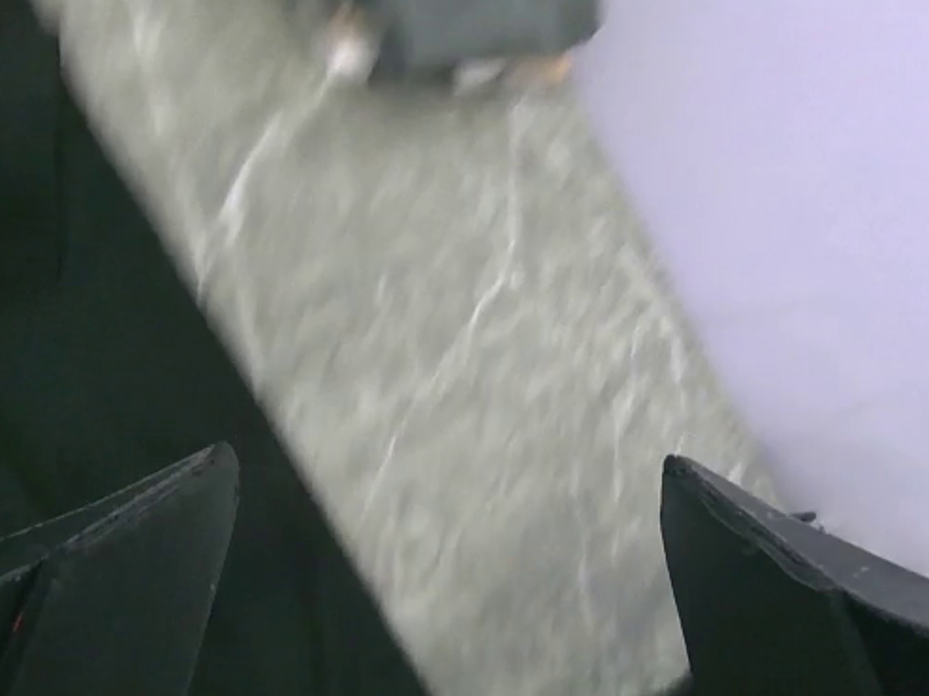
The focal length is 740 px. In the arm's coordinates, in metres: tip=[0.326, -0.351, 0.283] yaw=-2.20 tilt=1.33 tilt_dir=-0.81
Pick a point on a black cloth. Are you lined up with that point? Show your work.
Black cloth: pixel (40, 395)
Going straight down, the gripper lands at: (131, 586)
Error right in the picture ≈ -0.056 m
Error up in the picture ≈ 0.083 m
Picture right, in the arm's axes = (cos(yaw), sin(yaw)) = (cos(-2.20), sin(-2.20)) = (-0.589, -0.808)
Picture up, in the arm's axes = (-sin(yaw), cos(yaw)) = (0.808, -0.589)
Move = error right × picture right + error up × picture up = -0.056 × (-0.589, -0.808) + 0.083 × (0.808, -0.589) = (0.100, -0.004) m
New position = tip + move = (0.326, -0.351) + (0.100, -0.004) = (0.426, -0.355) m
Length of the move = √(0.100² + (-0.004)²) = 0.100 m
Lined up (within 0.02 m)? 0.100 ≥ 0.02, so no
